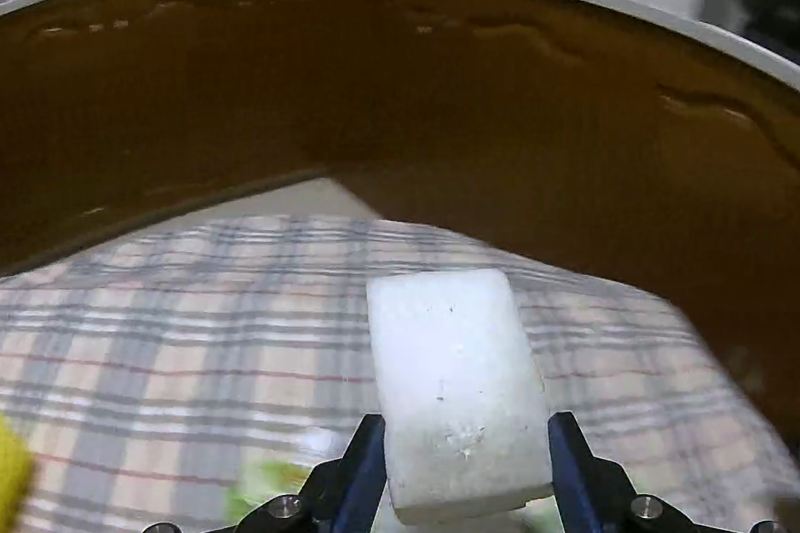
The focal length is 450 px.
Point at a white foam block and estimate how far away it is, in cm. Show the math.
Pixel: (456, 373)
Edge pixels: (380, 403), (542, 384)
Apparent span = sqrt((542 - 380)^2 + (403 - 384)^2) = 163 px
True span: about 4.6 cm
Distance from the camera = focal length * true span / apparent span = 450 * 4.6 / 163 = 12.7 cm
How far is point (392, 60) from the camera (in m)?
1.029
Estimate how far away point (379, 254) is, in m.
0.464
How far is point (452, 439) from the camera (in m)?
0.115
